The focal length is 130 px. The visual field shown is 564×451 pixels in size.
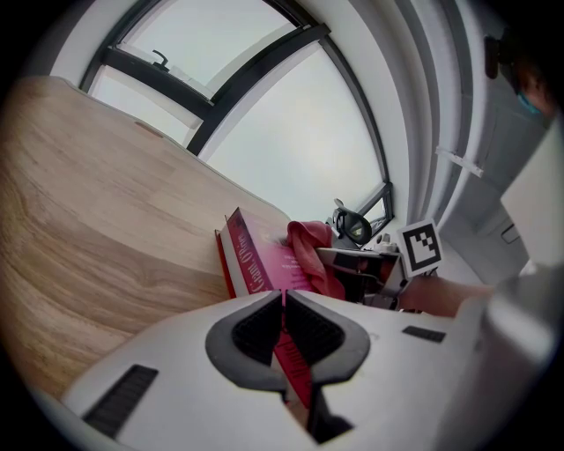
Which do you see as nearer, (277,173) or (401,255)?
(401,255)

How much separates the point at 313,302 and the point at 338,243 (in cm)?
70.2

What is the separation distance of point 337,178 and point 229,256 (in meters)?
1.23

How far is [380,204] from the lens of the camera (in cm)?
167.7

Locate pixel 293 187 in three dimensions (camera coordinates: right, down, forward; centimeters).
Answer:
(10.0, -30.8, 105.9)

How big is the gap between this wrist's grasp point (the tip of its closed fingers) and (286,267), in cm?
4.3

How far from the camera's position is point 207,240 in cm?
18.4

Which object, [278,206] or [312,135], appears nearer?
[312,135]

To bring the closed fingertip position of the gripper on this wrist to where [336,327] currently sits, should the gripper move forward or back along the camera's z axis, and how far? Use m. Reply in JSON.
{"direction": "back", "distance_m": 0.053}

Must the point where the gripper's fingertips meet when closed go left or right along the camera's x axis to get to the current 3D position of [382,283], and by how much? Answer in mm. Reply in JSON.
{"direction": "right", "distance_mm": 136}

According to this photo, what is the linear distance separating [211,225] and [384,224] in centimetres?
254.9

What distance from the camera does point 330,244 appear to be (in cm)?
22.1

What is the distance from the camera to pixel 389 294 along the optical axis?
0.471 ft

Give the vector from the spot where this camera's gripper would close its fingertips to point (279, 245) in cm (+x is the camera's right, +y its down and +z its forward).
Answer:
(-1.1, -2.5, 7.4)

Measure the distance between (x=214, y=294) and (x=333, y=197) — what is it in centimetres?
132.8

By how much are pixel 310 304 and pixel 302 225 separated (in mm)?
142

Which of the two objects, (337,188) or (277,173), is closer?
(277,173)

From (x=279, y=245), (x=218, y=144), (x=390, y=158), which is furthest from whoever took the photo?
(x=390, y=158)

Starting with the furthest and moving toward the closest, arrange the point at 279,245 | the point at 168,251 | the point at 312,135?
1. the point at 312,135
2. the point at 279,245
3. the point at 168,251

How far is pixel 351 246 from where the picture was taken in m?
0.62

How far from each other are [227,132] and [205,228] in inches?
30.07

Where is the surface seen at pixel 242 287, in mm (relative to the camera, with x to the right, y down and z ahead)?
(-42, 68, 133)

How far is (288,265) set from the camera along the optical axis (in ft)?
0.52

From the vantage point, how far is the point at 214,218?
0.24 metres

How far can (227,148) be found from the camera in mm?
740

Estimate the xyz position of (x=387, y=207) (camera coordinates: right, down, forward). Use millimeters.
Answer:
(1579, -262, 1681)

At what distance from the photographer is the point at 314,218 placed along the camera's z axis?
1349 millimetres
